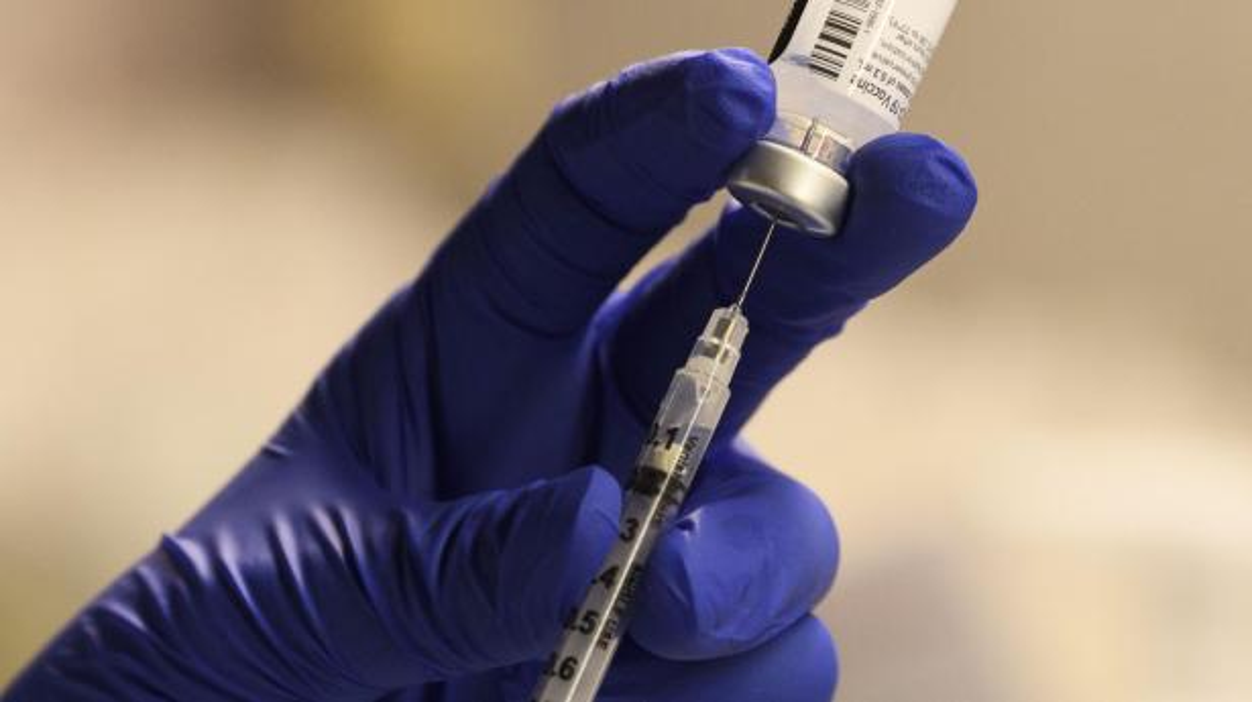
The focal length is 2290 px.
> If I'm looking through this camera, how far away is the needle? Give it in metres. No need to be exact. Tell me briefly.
Estimated at 0.26 meters.
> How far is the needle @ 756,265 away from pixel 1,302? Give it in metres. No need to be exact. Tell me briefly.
Just about 0.13 meters.
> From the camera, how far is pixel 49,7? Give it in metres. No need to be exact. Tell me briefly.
Maybe 0.35 meters.
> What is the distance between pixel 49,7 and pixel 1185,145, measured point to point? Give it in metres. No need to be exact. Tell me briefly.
0.17 meters or so.
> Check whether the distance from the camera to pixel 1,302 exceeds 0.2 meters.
yes
